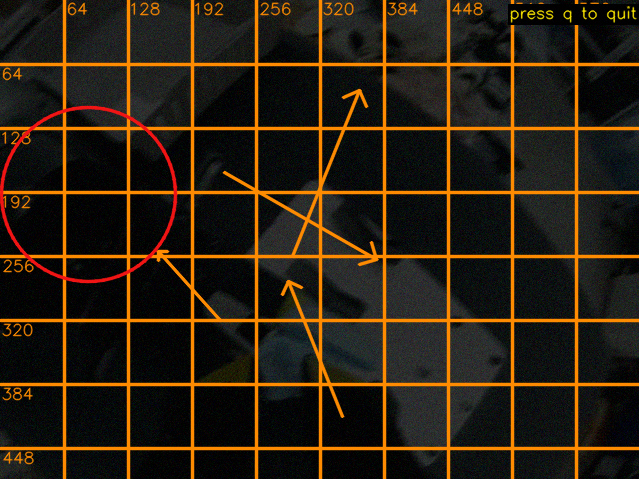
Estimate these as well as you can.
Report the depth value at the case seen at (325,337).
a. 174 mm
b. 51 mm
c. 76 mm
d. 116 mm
d
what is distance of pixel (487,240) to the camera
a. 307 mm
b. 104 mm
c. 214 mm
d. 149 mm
a
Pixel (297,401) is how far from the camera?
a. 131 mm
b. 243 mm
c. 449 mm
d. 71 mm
b
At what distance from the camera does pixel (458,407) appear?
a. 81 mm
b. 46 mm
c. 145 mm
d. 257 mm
d
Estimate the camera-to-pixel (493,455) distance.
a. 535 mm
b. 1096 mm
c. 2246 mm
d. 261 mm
d
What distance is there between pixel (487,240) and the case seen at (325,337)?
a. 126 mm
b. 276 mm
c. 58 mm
b
